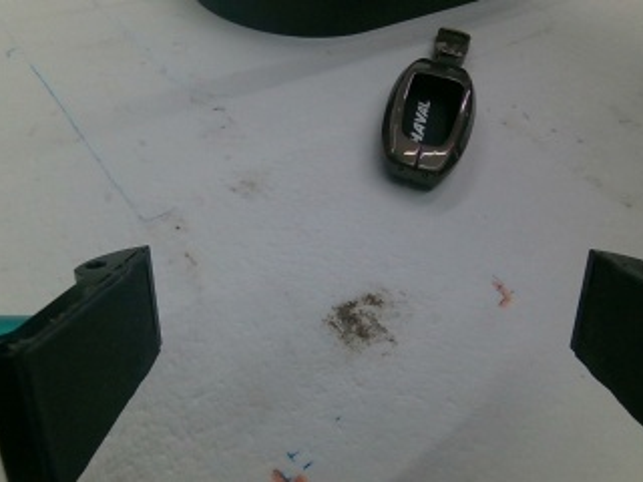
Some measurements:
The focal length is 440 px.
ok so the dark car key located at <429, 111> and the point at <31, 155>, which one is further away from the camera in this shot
dark car key located at <429, 111>
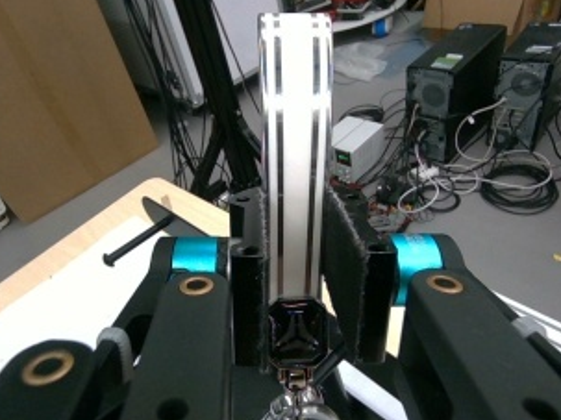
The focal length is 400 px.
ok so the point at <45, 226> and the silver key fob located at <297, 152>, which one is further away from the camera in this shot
point at <45, 226>
